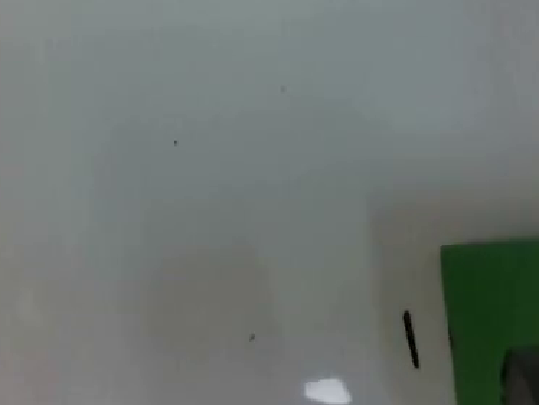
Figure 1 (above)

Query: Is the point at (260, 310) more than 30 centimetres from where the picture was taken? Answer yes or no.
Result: No.
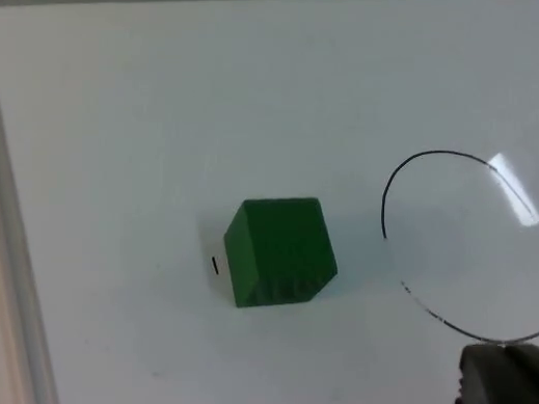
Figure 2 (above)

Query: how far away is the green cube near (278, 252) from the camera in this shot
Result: 35.7 centimetres.
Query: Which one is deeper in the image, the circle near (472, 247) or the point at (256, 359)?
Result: The circle near (472, 247).
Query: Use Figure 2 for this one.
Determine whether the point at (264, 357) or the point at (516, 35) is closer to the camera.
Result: The point at (264, 357).
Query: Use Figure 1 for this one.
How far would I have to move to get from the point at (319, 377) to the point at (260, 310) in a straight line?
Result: 1.9 centimetres.
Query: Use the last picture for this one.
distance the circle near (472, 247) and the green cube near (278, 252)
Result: 18.2 centimetres.
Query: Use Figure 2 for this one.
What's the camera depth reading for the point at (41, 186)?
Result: 39.2 centimetres.
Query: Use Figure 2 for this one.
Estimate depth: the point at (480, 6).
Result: 62.4 centimetres.
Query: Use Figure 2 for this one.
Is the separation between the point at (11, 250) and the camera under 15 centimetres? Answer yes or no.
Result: No.
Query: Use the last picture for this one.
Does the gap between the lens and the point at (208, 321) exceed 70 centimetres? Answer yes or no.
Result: No.
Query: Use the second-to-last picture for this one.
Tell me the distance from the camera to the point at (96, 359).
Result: 17.9 centimetres.
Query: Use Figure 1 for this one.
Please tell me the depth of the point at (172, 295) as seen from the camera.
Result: 18.5 centimetres.
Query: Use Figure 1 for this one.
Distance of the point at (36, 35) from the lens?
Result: 18.5 centimetres.
